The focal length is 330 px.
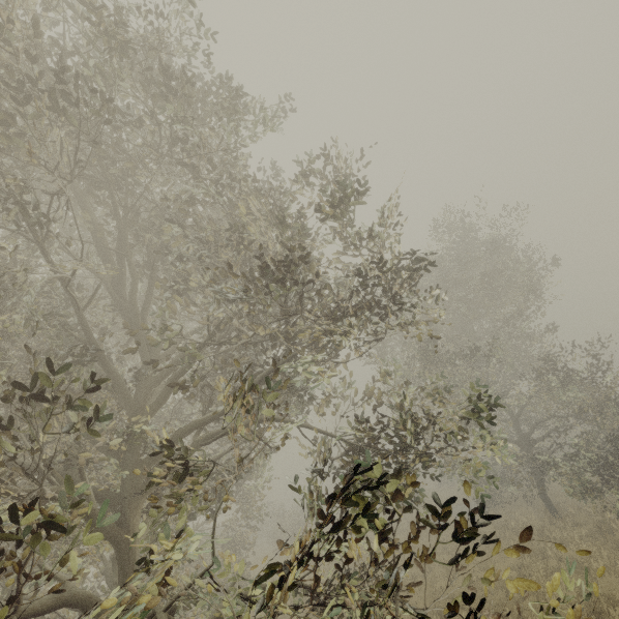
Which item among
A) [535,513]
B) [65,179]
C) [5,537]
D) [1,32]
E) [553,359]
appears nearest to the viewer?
[5,537]

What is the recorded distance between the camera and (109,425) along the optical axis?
21.3ft

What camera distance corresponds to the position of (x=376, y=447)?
7516 mm

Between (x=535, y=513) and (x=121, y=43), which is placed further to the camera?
(x=535, y=513)

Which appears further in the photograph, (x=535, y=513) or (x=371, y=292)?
(x=535, y=513)

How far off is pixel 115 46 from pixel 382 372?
816cm

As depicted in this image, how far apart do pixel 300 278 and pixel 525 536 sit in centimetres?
489

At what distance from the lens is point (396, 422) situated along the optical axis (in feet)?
25.3

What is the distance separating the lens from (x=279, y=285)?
19.6 ft

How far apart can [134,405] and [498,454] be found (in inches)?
286

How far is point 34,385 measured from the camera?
359cm

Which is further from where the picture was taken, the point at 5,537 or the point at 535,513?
the point at 535,513

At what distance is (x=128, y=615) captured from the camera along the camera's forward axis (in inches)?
88.8

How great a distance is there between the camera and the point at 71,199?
7933mm

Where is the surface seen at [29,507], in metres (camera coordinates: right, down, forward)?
(-2.19, 1.55, 2.60)

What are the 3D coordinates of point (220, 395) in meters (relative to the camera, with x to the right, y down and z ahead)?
(-0.91, 0.89, 3.40)

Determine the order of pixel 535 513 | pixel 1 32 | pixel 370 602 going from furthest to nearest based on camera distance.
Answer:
pixel 535 513, pixel 370 602, pixel 1 32

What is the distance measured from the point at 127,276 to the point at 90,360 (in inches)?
258

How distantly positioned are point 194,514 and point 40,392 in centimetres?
635

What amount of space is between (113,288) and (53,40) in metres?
4.75

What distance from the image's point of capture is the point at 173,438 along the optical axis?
648 cm

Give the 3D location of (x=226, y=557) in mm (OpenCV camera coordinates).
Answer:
(-804, 2401, 3205)

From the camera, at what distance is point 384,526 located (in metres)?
3.59
